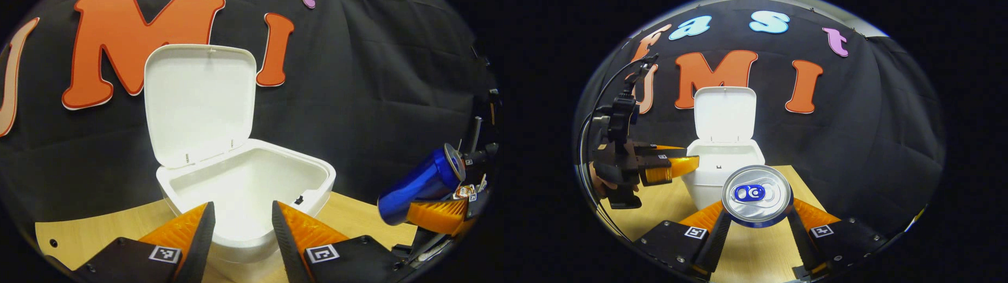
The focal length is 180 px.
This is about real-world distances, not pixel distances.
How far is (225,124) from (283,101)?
397mm

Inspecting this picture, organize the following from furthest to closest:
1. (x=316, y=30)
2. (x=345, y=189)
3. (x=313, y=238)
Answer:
(x=345, y=189) > (x=316, y=30) > (x=313, y=238)

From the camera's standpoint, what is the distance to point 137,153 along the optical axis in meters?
0.34

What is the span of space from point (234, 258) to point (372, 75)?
0.97m

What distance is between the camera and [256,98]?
20.84 inches

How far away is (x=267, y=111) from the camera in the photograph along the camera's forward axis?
586mm

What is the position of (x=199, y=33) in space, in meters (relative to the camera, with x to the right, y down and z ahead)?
(-0.123, -0.291, 0.322)

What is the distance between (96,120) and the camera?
24.5cm

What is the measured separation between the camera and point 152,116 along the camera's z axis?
20.8cm

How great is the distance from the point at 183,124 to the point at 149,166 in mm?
222

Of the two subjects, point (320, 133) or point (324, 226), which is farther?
point (320, 133)

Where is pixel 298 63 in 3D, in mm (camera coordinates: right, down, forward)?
(197, -359, 628)

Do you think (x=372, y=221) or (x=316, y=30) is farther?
(x=316, y=30)

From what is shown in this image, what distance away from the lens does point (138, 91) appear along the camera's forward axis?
0.953 ft

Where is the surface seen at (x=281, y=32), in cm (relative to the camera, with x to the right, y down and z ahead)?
(11.3, -44.6, 50.5)

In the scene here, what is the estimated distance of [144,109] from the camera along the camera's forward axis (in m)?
0.32

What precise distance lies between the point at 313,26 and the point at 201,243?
91.2 cm

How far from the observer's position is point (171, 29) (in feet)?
0.90

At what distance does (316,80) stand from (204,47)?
611 millimetres

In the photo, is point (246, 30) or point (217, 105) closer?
point (217, 105)

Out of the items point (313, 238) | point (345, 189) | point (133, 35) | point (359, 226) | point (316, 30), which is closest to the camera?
point (313, 238)

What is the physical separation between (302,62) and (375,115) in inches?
18.66

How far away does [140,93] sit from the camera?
0.985 ft
